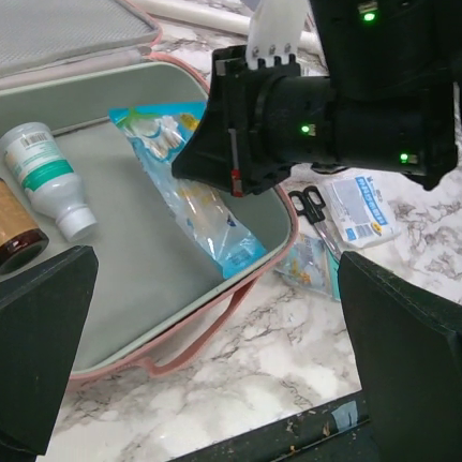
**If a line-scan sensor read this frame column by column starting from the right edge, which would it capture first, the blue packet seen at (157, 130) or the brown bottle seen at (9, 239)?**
The blue packet

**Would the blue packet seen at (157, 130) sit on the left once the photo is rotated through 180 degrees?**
No

